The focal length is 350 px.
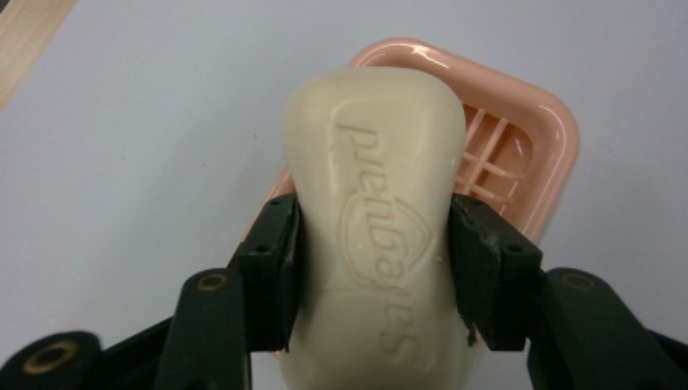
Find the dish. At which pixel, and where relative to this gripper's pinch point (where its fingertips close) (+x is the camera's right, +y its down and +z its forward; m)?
(526, 138), offset (0.057, -0.028, 0.014)

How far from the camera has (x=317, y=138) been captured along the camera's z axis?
3.21 inches

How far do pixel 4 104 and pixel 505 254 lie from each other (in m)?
0.289

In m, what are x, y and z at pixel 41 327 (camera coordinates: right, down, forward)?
(-0.151, 0.066, 0.174)

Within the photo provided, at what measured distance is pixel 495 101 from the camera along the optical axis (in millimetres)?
125

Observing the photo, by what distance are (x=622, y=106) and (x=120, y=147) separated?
0.789 ft

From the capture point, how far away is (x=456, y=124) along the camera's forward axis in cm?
8.7

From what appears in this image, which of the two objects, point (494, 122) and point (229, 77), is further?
point (229, 77)

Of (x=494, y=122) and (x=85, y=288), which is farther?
(x=85, y=288)

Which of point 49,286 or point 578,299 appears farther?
point 49,286

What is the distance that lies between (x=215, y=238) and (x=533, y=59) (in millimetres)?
167

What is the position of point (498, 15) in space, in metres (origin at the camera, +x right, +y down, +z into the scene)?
(0.072, -0.084, 0.163)

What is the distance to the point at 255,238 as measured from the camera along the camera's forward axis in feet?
0.250

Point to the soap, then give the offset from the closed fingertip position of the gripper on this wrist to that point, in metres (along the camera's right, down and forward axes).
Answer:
[374, 147], offset (-0.003, -0.018, -0.033)

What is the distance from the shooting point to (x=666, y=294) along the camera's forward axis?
0.127 meters

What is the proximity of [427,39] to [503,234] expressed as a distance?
4.91 inches

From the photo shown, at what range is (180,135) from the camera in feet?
0.603

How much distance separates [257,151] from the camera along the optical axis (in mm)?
173

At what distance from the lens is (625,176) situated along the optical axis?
0.138m
